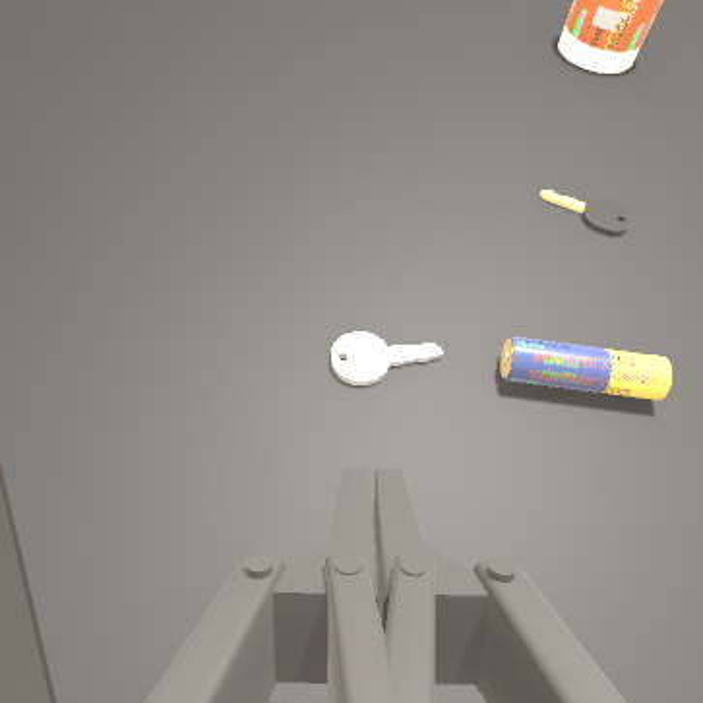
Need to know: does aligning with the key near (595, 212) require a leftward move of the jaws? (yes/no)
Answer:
no
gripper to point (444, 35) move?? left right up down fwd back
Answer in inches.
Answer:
right: 2.4 in; up: 5.9 in; forward: 13.5 in
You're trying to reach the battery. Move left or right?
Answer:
right
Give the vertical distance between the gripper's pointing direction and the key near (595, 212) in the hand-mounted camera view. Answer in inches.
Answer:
up: 1.8 in
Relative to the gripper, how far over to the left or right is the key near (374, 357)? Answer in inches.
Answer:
right: 0.2 in
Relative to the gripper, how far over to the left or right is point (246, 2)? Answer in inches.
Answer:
left: 3.1 in
